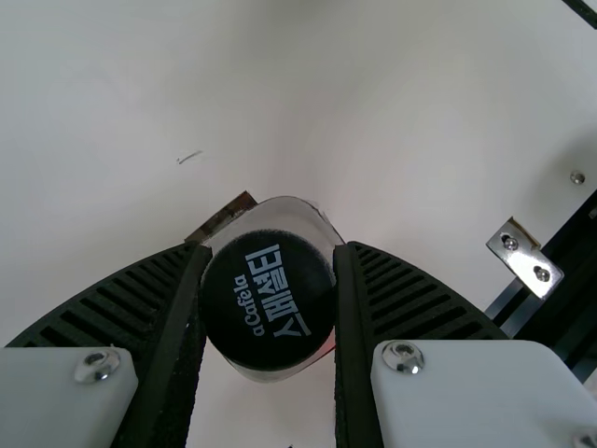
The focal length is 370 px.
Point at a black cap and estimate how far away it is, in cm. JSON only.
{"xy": [266, 296], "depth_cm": 10.4}
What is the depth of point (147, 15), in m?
0.355
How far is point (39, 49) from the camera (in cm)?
34.2
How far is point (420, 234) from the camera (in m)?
0.329
